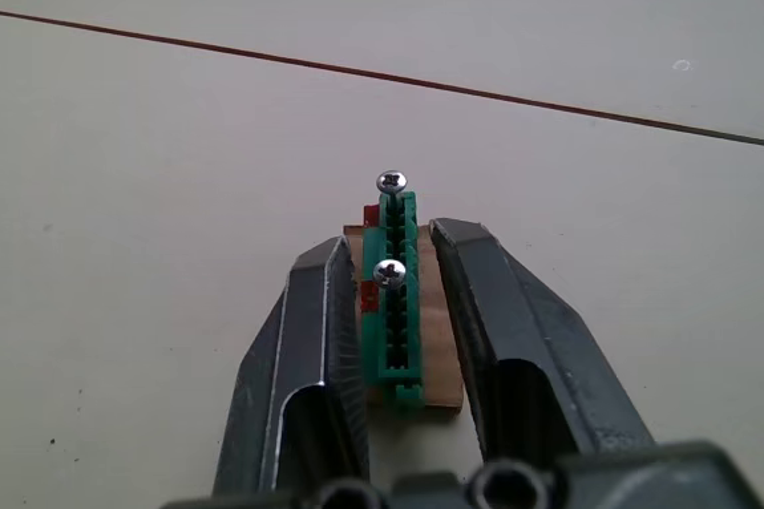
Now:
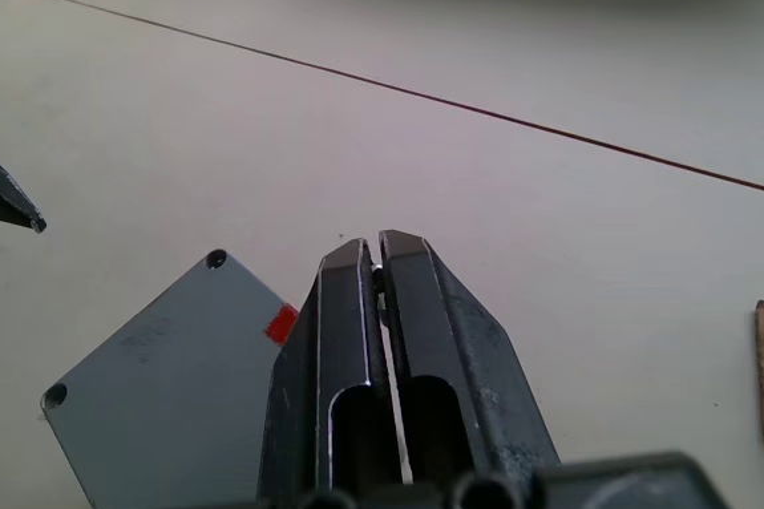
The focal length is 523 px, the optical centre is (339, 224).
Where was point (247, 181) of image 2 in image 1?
out of view
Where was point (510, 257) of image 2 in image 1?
[56, 140]
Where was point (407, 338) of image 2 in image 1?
on the gripper
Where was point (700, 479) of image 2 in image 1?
on the gripper
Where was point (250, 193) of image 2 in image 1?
out of view
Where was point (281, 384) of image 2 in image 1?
on the gripper
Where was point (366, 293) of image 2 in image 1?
on the gripper
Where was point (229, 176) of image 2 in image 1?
out of view
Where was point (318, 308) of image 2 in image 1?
on the gripper
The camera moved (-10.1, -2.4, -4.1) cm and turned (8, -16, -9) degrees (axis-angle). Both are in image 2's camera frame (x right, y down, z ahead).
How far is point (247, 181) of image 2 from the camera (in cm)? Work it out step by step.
In image 1: out of view, so can't triangulate
Depth by eye ~ 26.7 cm
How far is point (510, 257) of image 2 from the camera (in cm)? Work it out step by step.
In image 1: (56, 140)
Lens distortion: small
With the camera's turn undone = (56, 140) rotated by (-8, 16, 9) degrees = (235, 191)
Parallax in x = 235 - 510 = -275 px
Pixels from centre = 235 - 339 = -104 px
Depth = (focal length * move right - pixels from centre * move ahead) / parallax = (523 * (-10.1) - (-104) * (-4.1)) / (-275) = (-5282.3 - 426.4) / (-275) = -5708.7 / (-275) = 20.8 cm
